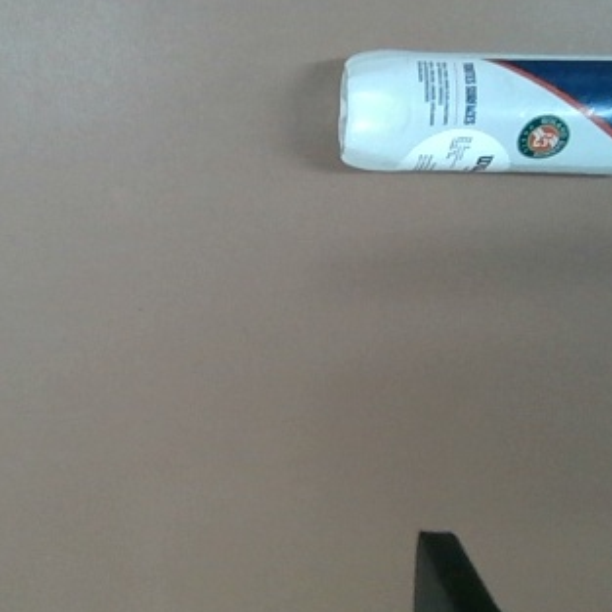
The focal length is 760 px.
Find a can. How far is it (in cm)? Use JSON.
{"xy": [419, 112], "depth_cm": 45.3}
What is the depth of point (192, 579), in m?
0.634
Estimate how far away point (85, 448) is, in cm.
60.5
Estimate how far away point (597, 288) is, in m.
0.550
